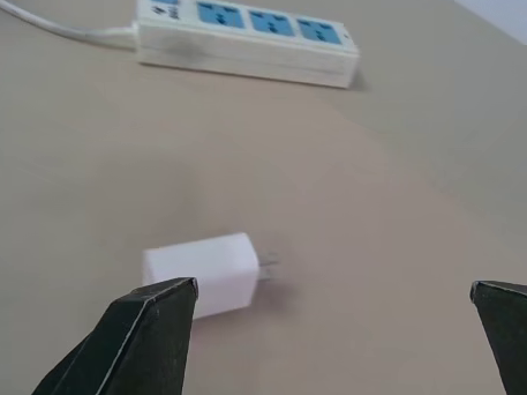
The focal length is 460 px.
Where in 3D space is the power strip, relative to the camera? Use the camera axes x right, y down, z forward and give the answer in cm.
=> [-8.2, -15.7, 32.9]
